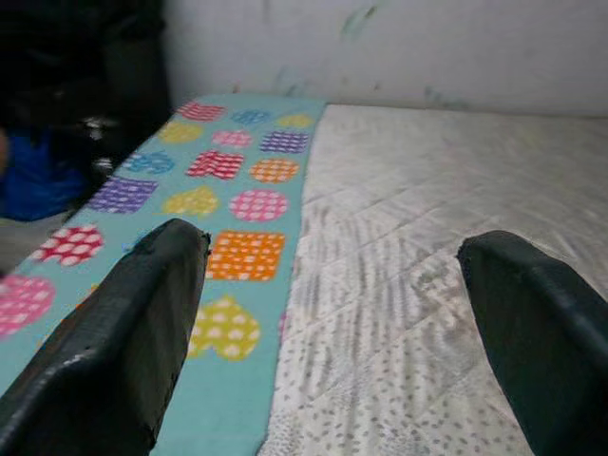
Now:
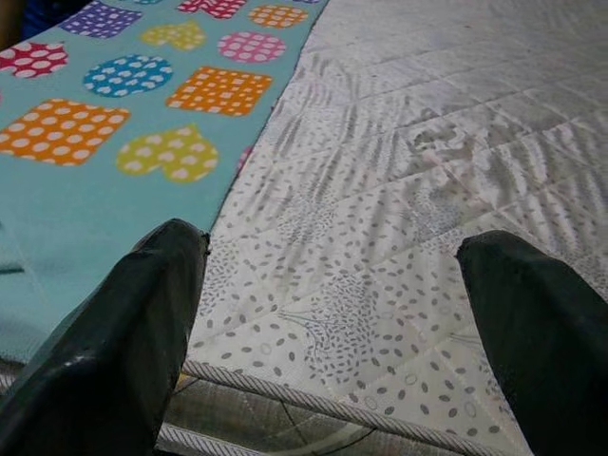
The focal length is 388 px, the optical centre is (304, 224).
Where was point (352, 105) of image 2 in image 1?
[358, 254]
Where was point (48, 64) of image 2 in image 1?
[87, 247]
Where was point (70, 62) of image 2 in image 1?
[106, 242]
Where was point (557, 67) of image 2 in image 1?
[511, 191]
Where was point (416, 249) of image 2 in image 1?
[447, 395]
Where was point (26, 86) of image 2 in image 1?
[72, 274]
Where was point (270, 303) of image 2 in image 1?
out of view
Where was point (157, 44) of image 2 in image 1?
[177, 213]
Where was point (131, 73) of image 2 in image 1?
hidden
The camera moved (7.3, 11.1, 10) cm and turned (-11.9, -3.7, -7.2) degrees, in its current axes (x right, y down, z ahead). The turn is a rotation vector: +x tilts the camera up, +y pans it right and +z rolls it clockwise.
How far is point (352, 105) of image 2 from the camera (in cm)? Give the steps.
Same point in image 1: (358, 254)
Lens distortion: small
With the camera's turn undone = (358, 254) rotated by (11.9, 3.7, 7.2) degrees = (385, 181)
Shift in y = 181 − 105 = 76 px
Pixels from centre = 181 − 224 = -43 px
Depth = (focal length × move down − pixels from centre × move ahead) ÷ shift = (388 × 11.1 − (-43) × 10) ÷ 76 = (4306.8 − (-430)) ÷ 76 = 4736.8 ÷ 76 = 62.3 cm
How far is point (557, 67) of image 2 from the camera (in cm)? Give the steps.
Same point in image 1: (511, 191)
Lens distortion: small
With the camera's turn undone = (511, 191) rotated by (11.9, 3.7, 7.2) degrees = (560, 135)
Shift in y = 135 − 67 = 68 px
Pixels from centre = 135 − 224 = -89 px
Depth = (focal length × move down − pixels from centre × move ahead) ÷ shift = (388 × 11.1 − (-89) × 10) ÷ 68 = (4306.8 − (-890)) ÷ 68 = 5196.8 ÷ 68 = 76.4 cm
